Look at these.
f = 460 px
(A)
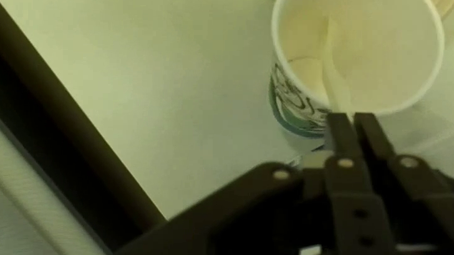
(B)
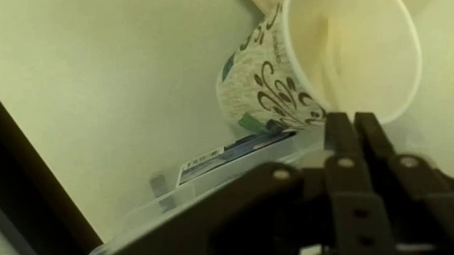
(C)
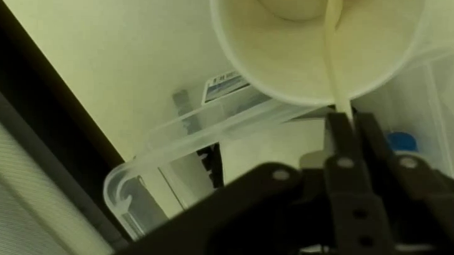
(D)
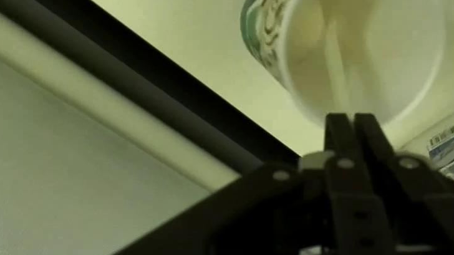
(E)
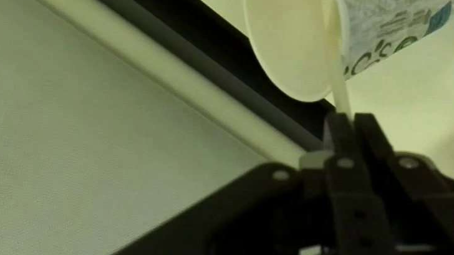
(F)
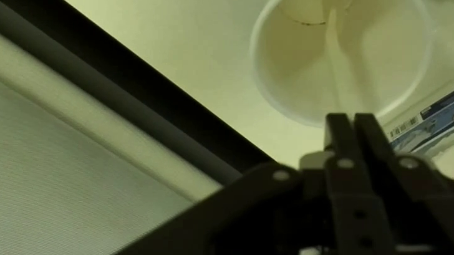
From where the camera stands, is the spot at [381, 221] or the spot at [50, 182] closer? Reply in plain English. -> Weighing the spot at [381, 221] against the spot at [50, 182] for camera distance, the nearer is the spot at [381, 221].
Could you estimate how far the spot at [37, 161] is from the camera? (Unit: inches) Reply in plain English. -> The camera sees the spot at [37, 161] at a depth of 13.1 inches.
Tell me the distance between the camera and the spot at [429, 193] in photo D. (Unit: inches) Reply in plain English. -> The spot at [429, 193] in photo D appears at a camera distance of 4.2 inches.
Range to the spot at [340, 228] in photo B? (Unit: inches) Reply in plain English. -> The spot at [340, 228] in photo B has a depth from the camera of 3.6 inches.
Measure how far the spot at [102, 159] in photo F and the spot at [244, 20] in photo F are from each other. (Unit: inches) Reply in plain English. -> Measured point to point, the spot at [102, 159] in photo F and the spot at [244, 20] in photo F are 6.3 inches apart.
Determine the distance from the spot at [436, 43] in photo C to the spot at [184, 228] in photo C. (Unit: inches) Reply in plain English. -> The 3D distance between the spot at [436, 43] in photo C and the spot at [184, 228] in photo C comes to 11.3 inches.
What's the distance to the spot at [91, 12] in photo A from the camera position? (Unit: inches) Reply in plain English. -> Along the camera's viewing axis, the spot at [91, 12] in photo A is 12.6 inches out.
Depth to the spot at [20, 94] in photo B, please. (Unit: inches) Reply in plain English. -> The estimated depth of the spot at [20, 94] in photo B from the camera is 12.8 inches.
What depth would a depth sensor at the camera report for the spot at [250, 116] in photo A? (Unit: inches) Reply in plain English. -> Looking through the camera, the spot at [250, 116] in photo A is about 13.8 inches away.
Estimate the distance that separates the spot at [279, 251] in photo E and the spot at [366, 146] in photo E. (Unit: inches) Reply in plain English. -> Straight-line distance, the spot at [279, 251] in photo E to the spot at [366, 146] in photo E: 1.7 inches.
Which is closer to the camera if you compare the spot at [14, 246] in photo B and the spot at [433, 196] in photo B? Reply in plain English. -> Looking at the spot at [14, 246] in photo B and the spot at [433, 196] in photo B, the camera sits closer to the spot at [433, 196] in photo B.
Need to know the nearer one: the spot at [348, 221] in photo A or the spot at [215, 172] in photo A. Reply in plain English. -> Of the spot at [348, 221] in photo A and the spot at [215, 172] in photo A, the lower depth value goes to the spot at [348, 221] in photo A.
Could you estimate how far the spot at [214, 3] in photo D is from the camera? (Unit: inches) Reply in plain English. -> The spot at [214, 3] in photo D is at a depth of 12.6 inches.
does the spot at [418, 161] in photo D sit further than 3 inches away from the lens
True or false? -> true
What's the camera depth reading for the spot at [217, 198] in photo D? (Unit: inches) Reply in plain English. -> The depth of the spot at [217, 198] in photo D is 4.4 inches.
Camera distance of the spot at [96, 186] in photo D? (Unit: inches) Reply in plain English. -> In camera coordinates, the spot at [96, 186] in photo D has a depth of 13.5 inches.
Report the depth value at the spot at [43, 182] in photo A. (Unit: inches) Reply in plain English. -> As far as I can tell, the spot at [43, 182] in photo A is 15.4 inches from the camera.
